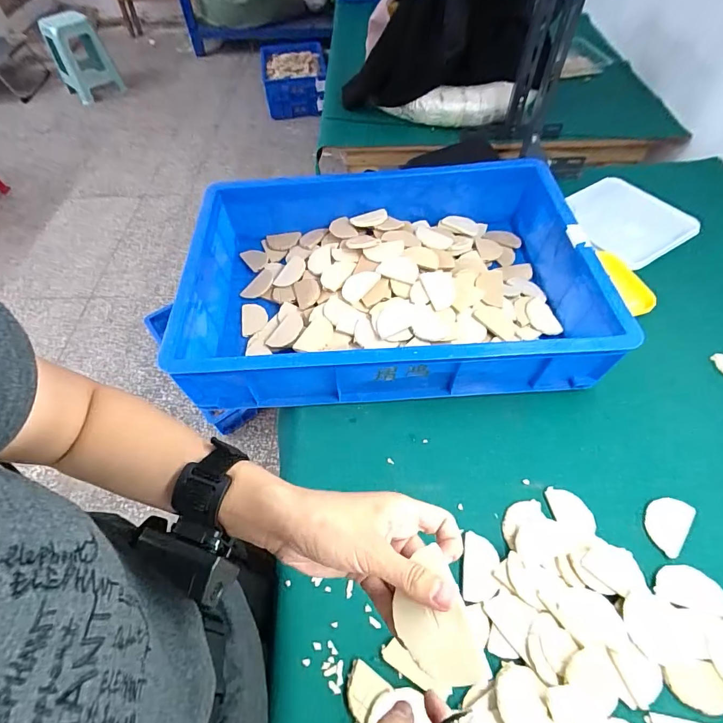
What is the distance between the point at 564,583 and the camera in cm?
43.4

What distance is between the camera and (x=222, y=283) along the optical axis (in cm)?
72.6

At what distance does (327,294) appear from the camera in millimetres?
657

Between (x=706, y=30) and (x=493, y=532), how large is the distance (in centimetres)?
137.1

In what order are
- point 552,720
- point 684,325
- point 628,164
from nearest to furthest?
point 552,720, point 684,325, point 628,164

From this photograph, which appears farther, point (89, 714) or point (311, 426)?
point (311, 426)

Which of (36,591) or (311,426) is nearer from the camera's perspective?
(36,591)

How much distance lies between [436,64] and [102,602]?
1.264 meters

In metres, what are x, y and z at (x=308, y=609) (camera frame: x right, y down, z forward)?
(-0.059, 0.274, 0.435)

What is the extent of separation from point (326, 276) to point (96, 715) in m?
0.599

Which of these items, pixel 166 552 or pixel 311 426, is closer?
pixel 166 552

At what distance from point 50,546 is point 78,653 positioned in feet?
0.141

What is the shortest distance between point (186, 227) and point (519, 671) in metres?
2.251

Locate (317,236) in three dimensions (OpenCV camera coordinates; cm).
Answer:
(-8.5, -23.8, 76.5)

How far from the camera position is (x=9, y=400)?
0.647ft

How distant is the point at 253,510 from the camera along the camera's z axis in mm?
257

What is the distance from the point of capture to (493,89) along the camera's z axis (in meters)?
0.997

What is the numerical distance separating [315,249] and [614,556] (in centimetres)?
63.9

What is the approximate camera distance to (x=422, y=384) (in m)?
0.576

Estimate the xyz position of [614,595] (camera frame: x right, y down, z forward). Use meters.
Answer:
(0.272, 0.252, 0.431)

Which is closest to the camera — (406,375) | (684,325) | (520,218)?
(406,375)

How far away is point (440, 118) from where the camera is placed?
1064mm

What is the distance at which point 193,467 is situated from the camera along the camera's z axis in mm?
274
